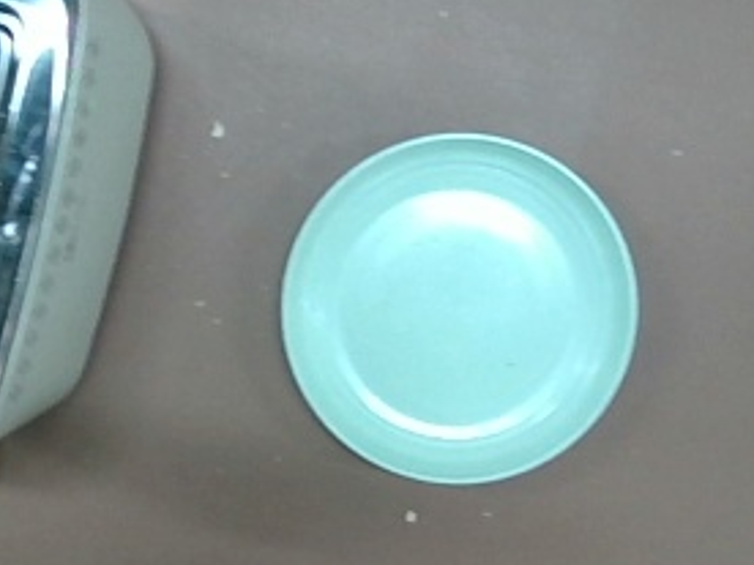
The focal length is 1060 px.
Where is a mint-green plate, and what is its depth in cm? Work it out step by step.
Location: (460, 307)
Endpoints: (282, 309), (637, 309)
Apparent size = 637 - 282 = 355 px
Physical size ≈ 20.0 cm
Distance = focal length × physical size / apparent size = 1060 × 20.0 / 355 = 59.7 cm
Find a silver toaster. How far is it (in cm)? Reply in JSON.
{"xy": [64, 219], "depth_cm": 47.4}
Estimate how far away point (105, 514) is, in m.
0.638
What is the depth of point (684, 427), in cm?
62.6
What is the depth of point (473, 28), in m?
0.602
